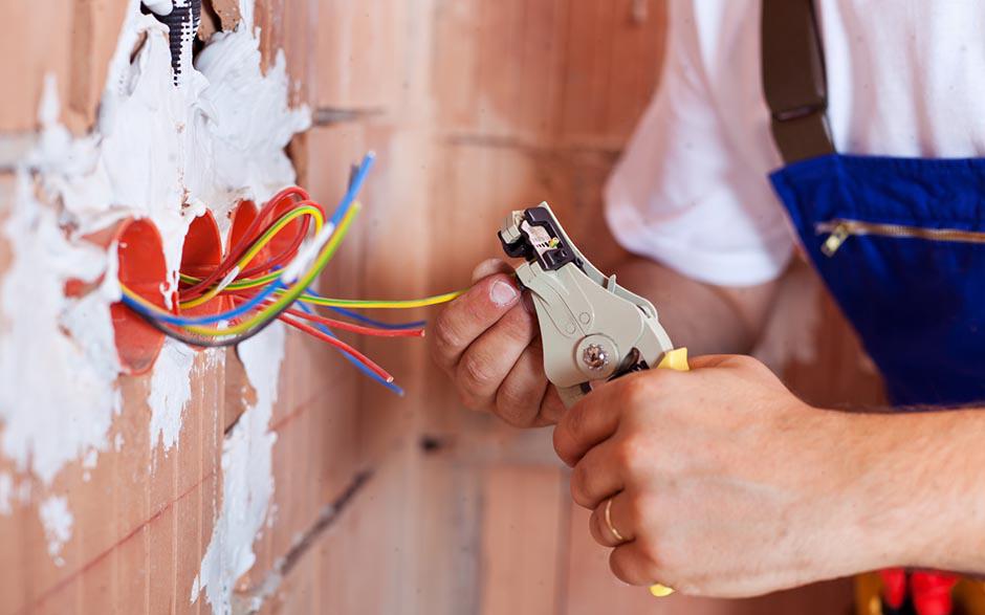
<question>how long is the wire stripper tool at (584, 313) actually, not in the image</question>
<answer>In real life, the wire stripper tool at (584, 313) is about 165mm long.</answer>
